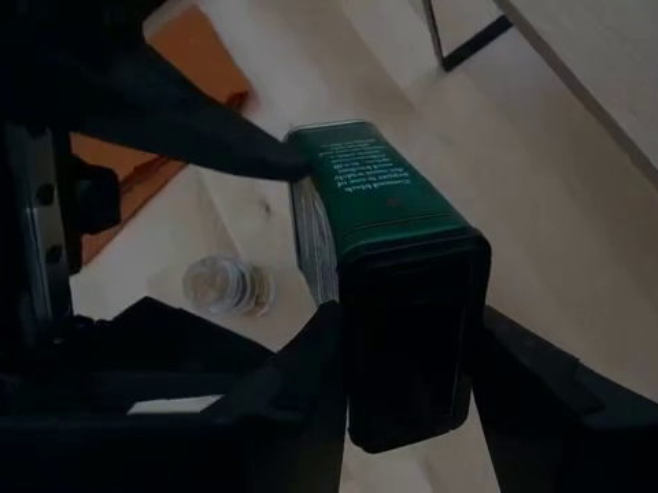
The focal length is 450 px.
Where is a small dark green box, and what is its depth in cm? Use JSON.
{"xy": [394, 254], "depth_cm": 8.2}
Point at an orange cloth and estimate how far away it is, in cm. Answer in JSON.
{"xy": [187, 41], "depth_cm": 38.5}
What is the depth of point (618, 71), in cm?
14.5
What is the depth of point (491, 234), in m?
0.29
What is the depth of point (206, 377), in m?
0.14
